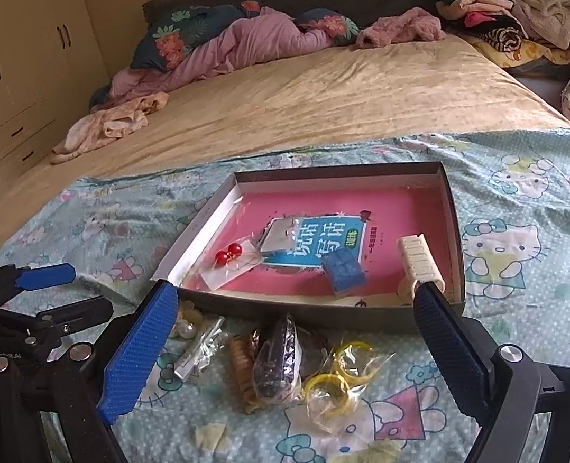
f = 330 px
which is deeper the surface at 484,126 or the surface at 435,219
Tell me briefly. The surface at 484,126 lies farther out.
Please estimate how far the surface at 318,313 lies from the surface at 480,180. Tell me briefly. Close to 11.5 inches.
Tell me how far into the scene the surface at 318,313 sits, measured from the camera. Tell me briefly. Roughly 10.3 inches.
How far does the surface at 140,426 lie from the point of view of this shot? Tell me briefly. Roughly 9.4 inches from the viewpoint.
